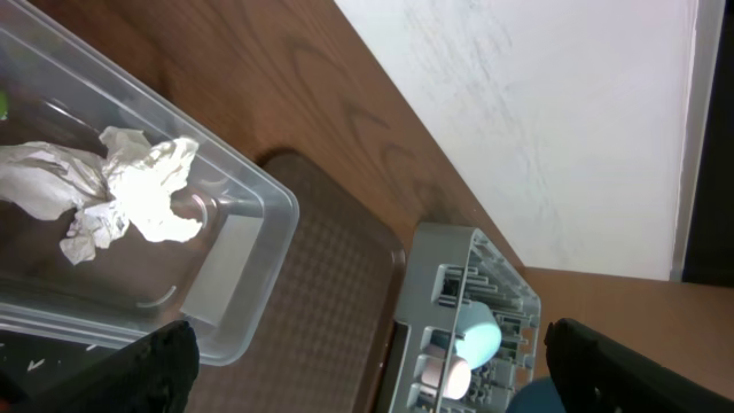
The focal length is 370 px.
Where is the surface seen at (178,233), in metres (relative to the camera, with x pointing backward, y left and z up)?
(-0.263, 0.136, -0.018)

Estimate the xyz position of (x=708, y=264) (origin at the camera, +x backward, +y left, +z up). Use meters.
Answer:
(-0.829, -0.761, -0.128)

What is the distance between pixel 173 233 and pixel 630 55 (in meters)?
0.500

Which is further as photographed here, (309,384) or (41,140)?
(309,384)

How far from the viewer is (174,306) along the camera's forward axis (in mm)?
317

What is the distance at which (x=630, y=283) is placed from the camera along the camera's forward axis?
38.80 inches

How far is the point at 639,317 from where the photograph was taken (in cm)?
94.1

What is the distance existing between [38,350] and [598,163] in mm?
717

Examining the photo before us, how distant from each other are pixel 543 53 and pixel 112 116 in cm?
45.1

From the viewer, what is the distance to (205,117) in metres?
0.338

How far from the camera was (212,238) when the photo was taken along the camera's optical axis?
1.111 ft

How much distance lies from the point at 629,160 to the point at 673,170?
67mm

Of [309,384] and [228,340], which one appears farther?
[309,384]

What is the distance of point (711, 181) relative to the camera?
61.0 cm

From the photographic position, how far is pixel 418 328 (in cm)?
54.7

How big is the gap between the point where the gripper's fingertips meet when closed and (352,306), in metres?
0.416

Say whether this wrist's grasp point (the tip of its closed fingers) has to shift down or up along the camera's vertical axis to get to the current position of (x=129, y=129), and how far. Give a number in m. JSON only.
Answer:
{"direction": "up", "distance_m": 0.085}

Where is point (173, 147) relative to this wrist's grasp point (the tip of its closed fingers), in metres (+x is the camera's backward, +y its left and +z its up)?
(-0.139, 0.123, 0.072)

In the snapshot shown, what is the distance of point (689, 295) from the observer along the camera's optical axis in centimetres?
90.4

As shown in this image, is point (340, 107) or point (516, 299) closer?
point (340, 107)

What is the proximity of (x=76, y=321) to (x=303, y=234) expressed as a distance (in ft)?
0.819

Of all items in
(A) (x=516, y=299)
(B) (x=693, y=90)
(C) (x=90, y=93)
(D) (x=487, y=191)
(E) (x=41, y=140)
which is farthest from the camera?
(A) (x=516, y=299)

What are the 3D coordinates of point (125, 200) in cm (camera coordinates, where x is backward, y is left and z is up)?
(-22.6, 14.9, 0.5)

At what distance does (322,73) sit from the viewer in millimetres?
454

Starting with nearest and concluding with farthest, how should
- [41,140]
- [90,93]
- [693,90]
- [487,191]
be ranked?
1. [90,93]
2. [41,140]
3. [693,90]
4. [487,191]

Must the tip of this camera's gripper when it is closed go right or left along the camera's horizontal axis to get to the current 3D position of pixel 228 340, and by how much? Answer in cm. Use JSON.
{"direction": "left", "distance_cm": 9.7}

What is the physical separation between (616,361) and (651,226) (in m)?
0.843
